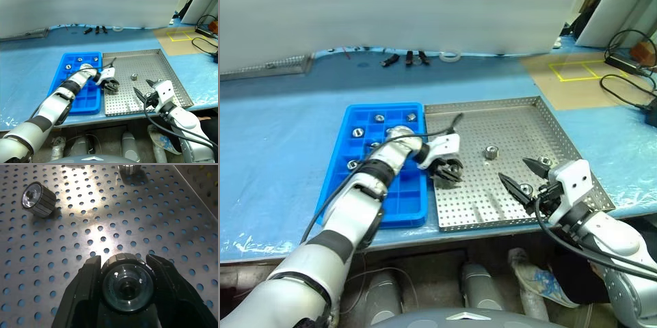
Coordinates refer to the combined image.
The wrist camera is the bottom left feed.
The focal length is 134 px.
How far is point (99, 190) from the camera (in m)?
0.185
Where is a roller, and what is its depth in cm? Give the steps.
Location: (37, 195)
Endpoints: (24, 190), (52, 210)
Size in pixels = √((52 - 24)² + (210 - 190)²) = 34 px
Actual size ≈ 4.0 cm
Depth = focal length × actual size / size in pixels = 134 × 4.0 / 34 = 15.8 cm
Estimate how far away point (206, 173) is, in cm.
15.8
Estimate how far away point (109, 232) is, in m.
0.153
